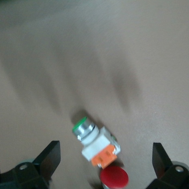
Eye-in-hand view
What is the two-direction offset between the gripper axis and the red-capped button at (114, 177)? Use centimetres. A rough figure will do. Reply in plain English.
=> Needs 1cm right and 5cm down to point at the red-capped button at (114, 177).
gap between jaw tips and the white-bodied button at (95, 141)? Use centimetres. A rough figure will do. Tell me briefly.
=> Around 3cm to the white-bodied button at (95, 141).
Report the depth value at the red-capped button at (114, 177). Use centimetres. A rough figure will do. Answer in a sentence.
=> It's about 21cm away.
